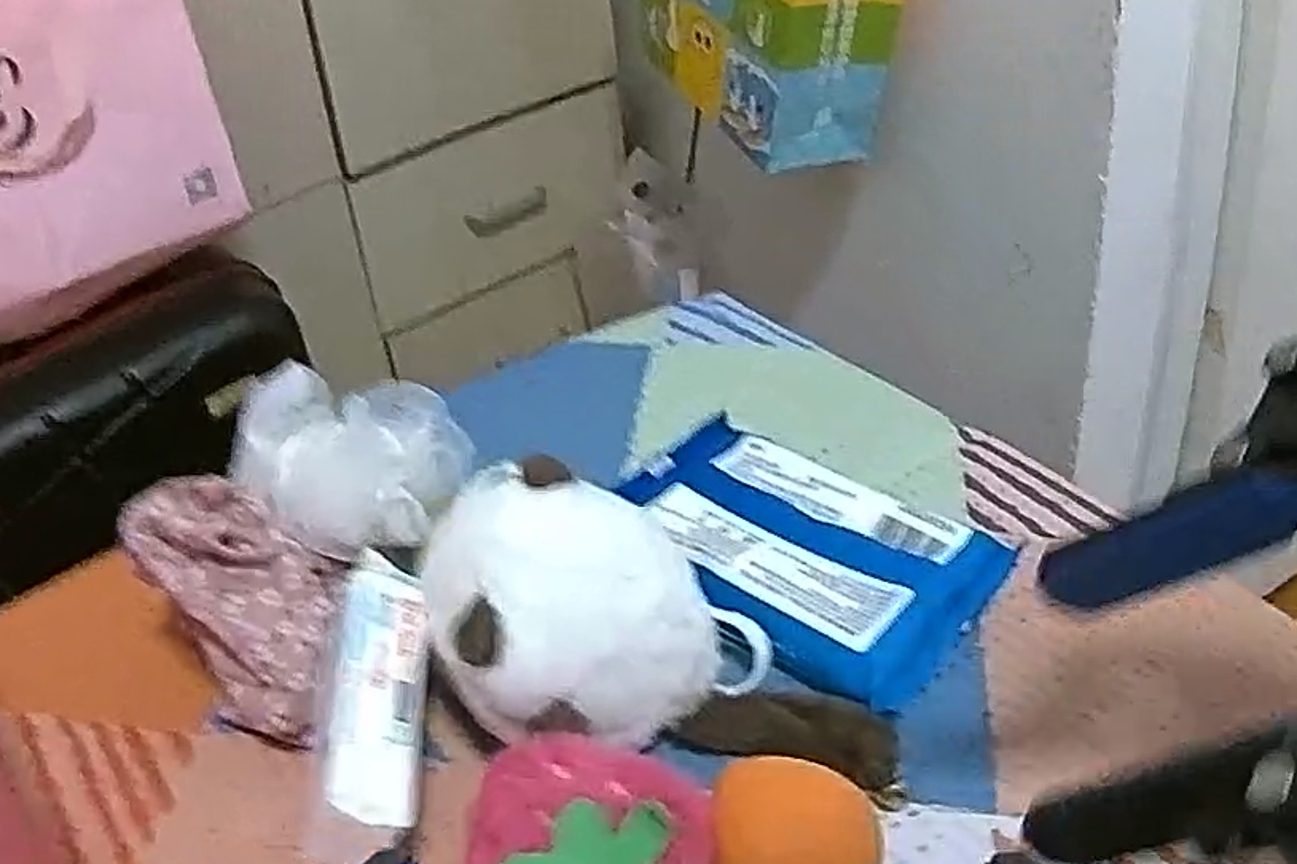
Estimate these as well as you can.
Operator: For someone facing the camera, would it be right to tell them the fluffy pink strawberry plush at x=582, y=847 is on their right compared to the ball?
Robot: Yes
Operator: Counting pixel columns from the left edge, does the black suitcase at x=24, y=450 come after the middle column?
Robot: No
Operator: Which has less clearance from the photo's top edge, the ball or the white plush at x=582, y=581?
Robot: The white plush
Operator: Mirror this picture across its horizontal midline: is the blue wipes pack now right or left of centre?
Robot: Right
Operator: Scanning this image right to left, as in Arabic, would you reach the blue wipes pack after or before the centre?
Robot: Before
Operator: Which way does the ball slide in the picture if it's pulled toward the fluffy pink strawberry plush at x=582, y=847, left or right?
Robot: Left
